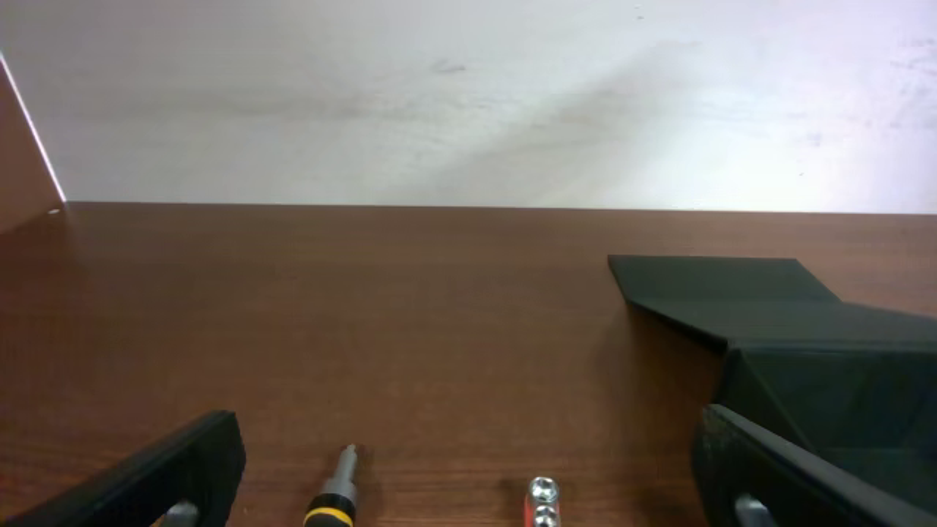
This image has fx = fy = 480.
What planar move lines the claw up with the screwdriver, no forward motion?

The offset is 6.9 cm to the left and 14.3 cm down.

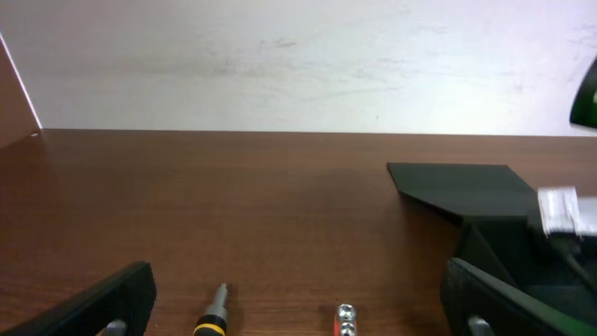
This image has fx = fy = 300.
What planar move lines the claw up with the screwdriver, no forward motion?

The offset is 6.7 cm to the left and 14.3 cm down.

